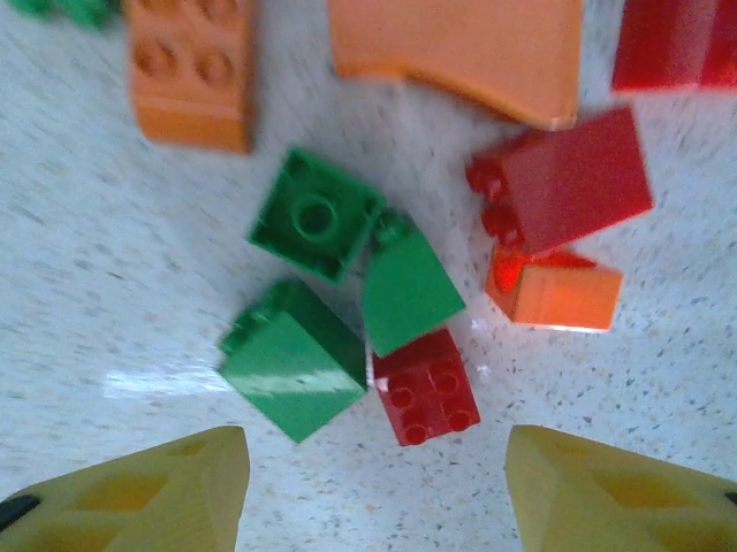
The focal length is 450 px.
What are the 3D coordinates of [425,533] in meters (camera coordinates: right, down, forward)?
(0.025, 0.116, 0.206)

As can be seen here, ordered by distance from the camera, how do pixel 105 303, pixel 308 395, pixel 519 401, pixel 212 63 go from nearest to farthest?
pixel 212 63
pixel 308 395
pixel 105 303
pixel 519 401

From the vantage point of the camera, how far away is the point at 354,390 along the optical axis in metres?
0.143

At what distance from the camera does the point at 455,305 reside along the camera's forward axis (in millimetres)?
136

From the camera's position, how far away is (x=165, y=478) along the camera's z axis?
0.226 feet

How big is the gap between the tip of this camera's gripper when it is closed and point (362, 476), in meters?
0.113

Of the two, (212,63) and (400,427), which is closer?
(212,63)

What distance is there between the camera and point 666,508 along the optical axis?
0.059m

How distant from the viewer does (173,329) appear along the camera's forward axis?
16.9cm

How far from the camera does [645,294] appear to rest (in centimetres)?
17.1

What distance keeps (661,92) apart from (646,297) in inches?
2.89

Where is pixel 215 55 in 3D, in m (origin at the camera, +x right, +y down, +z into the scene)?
(-0.042, -0.061, 0.122)

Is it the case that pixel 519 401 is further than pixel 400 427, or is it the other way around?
pixel 519 401

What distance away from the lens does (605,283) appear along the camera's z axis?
0.135 m

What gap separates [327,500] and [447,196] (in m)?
0.141

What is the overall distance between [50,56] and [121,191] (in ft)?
0.144

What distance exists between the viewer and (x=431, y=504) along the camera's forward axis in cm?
20.0

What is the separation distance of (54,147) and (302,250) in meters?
0.089

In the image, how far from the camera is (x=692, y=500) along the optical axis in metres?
0.062

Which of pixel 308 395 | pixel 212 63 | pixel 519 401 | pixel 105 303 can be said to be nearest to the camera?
pixel 212 63

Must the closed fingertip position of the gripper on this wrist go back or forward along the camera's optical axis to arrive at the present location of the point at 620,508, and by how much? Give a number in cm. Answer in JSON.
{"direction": "back", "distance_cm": 3.3}

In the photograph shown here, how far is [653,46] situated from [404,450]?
0.168 m

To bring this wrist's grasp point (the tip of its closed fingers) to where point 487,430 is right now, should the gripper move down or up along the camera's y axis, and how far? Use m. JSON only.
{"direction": "down", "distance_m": 0.028}

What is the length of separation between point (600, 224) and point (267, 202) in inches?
3.80

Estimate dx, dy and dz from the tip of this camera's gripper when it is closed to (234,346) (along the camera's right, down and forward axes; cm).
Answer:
(-4.4, -1.4, 4.7)

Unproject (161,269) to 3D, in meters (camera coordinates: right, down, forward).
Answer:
(-0.075, -0.004, 0.161)
